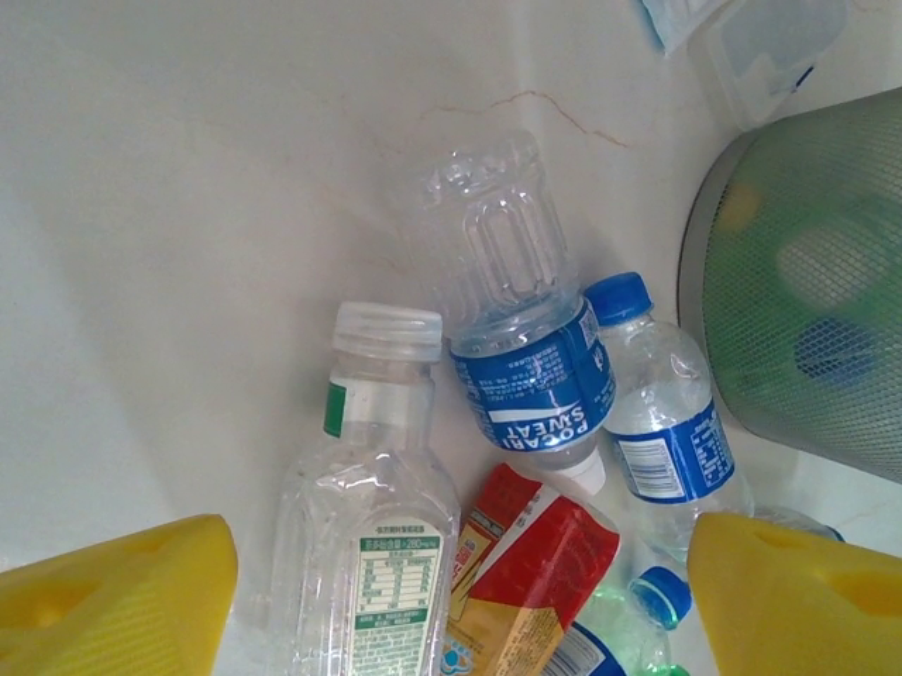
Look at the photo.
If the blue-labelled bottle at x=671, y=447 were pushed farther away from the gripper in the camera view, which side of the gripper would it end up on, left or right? right
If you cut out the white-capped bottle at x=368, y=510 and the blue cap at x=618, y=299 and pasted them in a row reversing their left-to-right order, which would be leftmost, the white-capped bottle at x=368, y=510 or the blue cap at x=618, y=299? the blue cap
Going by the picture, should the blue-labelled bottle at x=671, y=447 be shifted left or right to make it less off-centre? left
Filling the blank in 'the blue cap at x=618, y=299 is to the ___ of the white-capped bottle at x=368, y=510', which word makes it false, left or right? left
